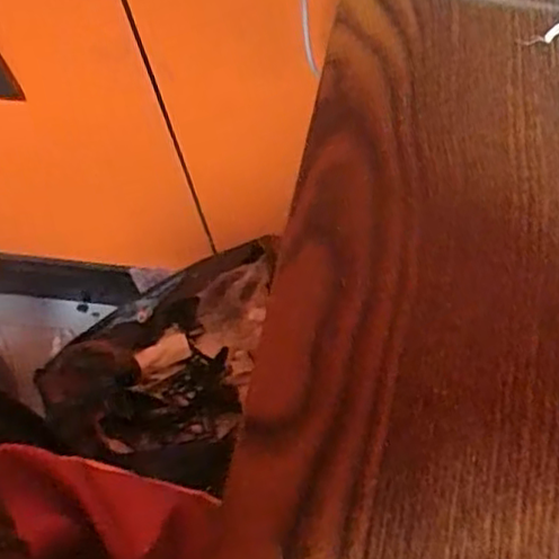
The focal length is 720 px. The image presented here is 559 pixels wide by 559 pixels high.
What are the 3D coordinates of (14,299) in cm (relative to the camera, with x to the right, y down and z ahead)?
(-39.9, 2.8, 112.6)

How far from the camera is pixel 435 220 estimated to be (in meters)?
0.241

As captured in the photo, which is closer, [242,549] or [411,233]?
[242,549]

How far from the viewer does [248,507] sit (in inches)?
8.06

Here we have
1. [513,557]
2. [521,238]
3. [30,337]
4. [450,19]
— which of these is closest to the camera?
[513,557]

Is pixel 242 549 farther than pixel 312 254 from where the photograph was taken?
No

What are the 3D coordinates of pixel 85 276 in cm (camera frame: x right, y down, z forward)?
(-27.4, -0.5, 104.6)

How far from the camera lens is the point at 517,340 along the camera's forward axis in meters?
0.218

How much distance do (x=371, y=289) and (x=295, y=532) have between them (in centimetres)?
7.7

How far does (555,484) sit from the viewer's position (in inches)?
7.78

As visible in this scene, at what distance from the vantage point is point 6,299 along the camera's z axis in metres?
1.126

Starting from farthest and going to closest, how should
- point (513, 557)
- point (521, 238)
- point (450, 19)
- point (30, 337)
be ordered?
point (30, 337) → point (450, 19) → point (521, 238) → point (513, 557)

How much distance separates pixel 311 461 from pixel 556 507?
2.72 inches

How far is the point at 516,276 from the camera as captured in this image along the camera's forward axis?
0.227 metres

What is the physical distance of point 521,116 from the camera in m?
0.257

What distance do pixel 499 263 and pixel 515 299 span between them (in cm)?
1.3

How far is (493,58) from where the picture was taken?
27.2 cm

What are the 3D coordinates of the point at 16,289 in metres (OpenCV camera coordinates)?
(-0.391, 0.013, 1.112)

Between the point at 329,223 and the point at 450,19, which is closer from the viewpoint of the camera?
the point at 329,223

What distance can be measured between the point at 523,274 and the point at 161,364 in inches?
23.89

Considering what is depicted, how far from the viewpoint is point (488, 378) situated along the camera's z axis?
21.4cm

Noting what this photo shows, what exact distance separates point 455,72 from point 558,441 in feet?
0.471

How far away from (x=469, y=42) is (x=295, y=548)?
19.7 centimetres
